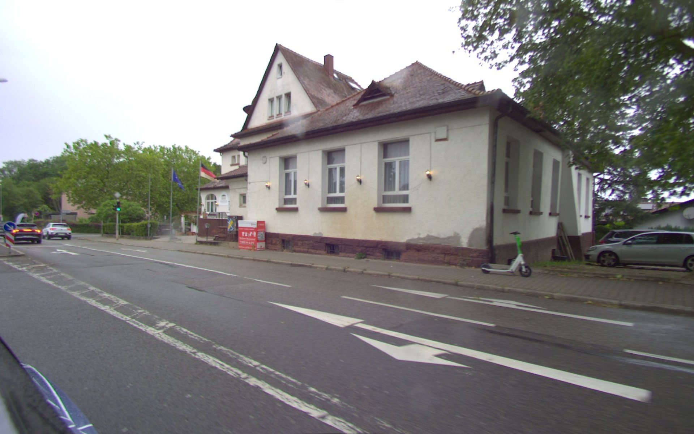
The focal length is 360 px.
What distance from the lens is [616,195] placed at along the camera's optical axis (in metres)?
32.1

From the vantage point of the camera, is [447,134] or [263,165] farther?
[263,165]

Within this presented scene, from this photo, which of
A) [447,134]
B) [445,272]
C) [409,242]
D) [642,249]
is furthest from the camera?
[642,249]

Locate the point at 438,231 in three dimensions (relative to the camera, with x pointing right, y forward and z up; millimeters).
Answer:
(3213, 11885, -494)

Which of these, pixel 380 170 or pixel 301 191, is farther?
pixel 301 191

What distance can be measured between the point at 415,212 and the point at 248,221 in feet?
30.6

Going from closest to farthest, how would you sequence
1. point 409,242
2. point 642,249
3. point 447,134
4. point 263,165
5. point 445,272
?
point 445,272, point 447,134, point 409,242, point 642,249, point 263,165

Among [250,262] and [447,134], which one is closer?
[447,134]

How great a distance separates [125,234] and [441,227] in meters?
33.7

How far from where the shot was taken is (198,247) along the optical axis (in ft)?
70.0

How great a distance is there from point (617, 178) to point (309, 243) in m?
26.6

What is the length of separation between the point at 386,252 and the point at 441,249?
7.64 ft

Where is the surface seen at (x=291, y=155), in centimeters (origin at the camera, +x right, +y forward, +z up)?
(-239, 1724, 280)

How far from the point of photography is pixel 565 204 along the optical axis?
17448 millimetres

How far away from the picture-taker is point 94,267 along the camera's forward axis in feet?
38.1

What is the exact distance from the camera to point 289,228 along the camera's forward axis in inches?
671

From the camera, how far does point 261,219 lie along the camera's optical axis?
61.0ft

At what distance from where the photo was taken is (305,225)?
640 inches

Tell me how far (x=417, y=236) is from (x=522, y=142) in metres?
5.09

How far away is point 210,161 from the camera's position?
174 ft

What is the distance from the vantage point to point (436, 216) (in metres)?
12.0

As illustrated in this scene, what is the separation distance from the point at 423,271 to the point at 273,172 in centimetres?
1018

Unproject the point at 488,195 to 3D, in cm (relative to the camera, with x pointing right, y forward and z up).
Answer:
(440, 1081, 59)
